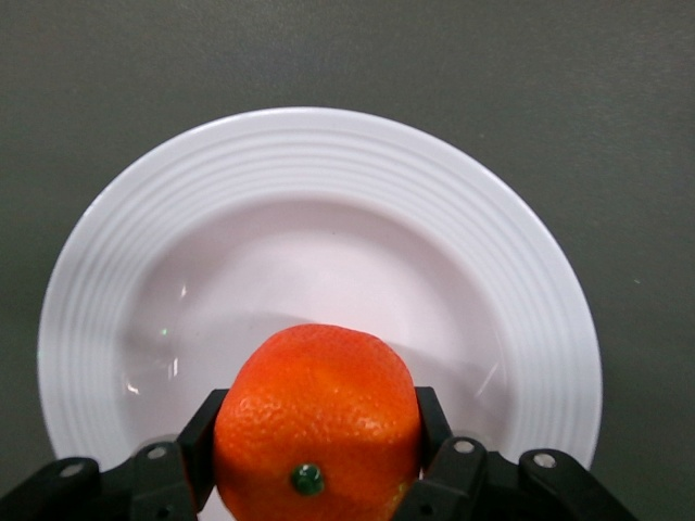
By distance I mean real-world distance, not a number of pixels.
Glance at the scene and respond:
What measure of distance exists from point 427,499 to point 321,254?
0.348 feet

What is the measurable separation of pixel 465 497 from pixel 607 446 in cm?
14.4

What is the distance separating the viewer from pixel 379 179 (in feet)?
0.50

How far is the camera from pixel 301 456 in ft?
0.36

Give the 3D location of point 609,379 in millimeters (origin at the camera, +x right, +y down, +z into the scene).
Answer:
(115, 51, 185)

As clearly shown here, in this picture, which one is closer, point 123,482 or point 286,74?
point 123,482

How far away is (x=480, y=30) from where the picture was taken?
166 millimetres

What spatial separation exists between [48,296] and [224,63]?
119 millimetres

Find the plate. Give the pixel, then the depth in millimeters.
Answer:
(521, 271), 153 millimeters

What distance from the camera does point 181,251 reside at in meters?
0.17

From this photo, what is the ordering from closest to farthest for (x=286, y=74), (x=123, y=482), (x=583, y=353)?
(x=123, y=482), (x=583, y=353), (x=286, y=74)

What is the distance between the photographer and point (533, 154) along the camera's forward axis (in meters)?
0.17

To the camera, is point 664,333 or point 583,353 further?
point 664,333

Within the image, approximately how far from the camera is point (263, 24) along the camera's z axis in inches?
6.84

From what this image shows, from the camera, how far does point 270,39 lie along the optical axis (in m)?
0.17

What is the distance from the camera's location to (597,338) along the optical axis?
0.18 m

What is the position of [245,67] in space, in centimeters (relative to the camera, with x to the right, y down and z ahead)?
(-4.4, -8.4, 17.7)

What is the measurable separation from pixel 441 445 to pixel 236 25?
0.581ft
